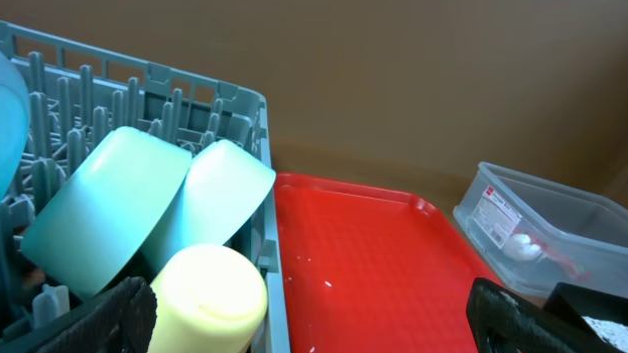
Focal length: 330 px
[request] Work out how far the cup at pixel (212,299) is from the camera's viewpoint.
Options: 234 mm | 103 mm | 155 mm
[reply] 155 mm
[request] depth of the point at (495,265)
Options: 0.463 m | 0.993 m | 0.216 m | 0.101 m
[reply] 0.463 m
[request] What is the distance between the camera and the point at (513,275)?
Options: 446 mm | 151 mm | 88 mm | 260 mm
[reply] 446 mm
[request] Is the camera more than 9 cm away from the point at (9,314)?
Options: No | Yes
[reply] Yes
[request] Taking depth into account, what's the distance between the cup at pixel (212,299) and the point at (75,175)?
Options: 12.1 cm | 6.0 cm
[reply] 12.1 cm
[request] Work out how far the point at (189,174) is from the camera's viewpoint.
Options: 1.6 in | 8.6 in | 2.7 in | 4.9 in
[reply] 8.6 in
